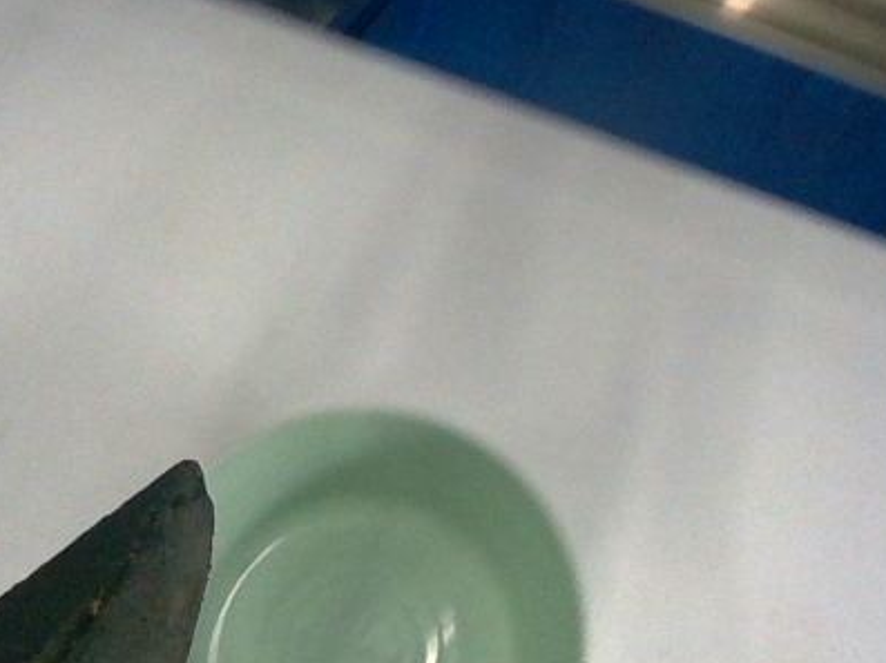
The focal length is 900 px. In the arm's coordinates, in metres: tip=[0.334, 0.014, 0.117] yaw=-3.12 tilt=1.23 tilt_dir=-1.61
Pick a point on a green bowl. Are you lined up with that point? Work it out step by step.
Green bowl: at (387, 623)
Where the gripper would land if lowered vertically: below the image
Offset right in the image ≈ -0.010 m
Offset up in the image ≈ 0.054 m
Image right, in the arm's axes = (cos(yaw), sin(yaw)) = (cos(-3.12), sin(-3.12)) = (-1.000, -0.022)
Image up, in the arm's axes = (-sin(yaw), cos(yaw)) = (0.022, -1.000)
Move = offset right × image right + offset up × image up = -0.010 × (-1.000, -0.022) + 0.054 × (0.022, -1.000) = (0.011, -0.054) m
New position = tip + move = (0.334, 0.014) + (0.011, -0.054) = (0.345, -0.040) m
Length of the move = √(0.011² + (-0.054)²) = 0.055 m
Lined up (within 0.02 m)? 0.055 ≥ 0.02, so no
